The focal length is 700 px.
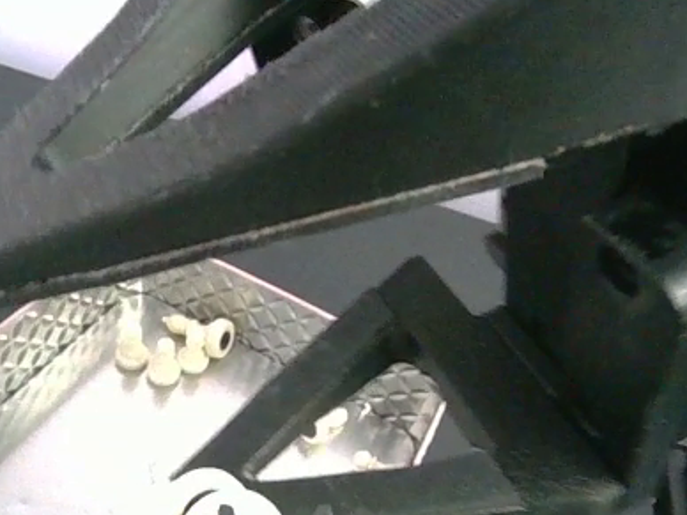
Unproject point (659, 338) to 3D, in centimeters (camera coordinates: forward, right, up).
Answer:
(9.7, 4.2, -1.1)

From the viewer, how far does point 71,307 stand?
0.31 metres

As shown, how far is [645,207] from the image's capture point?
0.322ft

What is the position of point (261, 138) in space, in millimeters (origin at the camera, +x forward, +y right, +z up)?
(59, -7, 10)

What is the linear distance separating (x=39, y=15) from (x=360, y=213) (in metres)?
0.57

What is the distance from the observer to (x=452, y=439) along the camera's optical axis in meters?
0.33

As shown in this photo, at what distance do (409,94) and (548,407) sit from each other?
0.09 meters

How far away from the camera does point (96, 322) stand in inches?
13.29

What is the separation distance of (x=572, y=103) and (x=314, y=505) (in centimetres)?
8.9

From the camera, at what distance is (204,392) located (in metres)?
0.32

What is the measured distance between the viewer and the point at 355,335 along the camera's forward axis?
0.15m

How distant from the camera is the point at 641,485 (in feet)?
0.41

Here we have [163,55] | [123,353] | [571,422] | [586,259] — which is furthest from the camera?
[123,353]

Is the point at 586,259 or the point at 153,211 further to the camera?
the point at 586,259

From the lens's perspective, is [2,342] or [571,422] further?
[2,342]

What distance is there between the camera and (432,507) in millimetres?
121

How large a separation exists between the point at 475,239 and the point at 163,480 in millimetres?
277

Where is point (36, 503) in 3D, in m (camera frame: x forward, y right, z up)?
(0.258, -0.122, -0.098)

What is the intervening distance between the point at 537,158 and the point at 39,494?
0.27 m

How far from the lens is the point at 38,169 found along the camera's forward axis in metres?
0.07

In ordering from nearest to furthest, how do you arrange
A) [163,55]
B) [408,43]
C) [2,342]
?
[408,43], [163,55], [2,342]

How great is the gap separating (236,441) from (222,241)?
0.08m

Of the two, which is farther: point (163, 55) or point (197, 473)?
point (197, 473)
